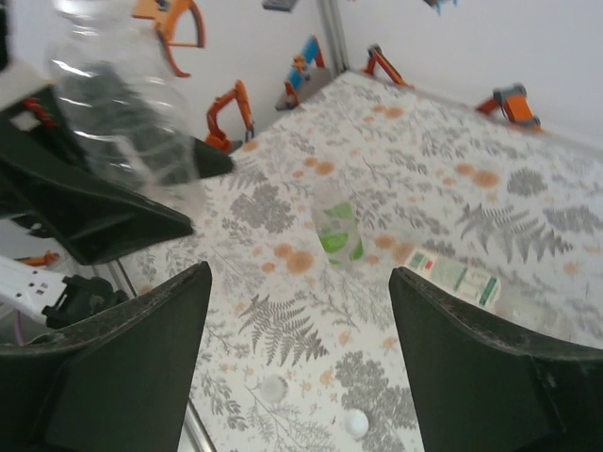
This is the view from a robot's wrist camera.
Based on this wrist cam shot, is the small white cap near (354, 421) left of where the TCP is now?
No

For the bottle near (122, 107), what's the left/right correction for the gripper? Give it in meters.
0.093 m to the left

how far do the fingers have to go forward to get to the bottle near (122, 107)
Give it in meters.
0.088 m

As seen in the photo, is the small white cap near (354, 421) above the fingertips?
No

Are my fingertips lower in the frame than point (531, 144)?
Yes

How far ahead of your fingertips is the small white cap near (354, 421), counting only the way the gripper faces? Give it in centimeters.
2.5 cm

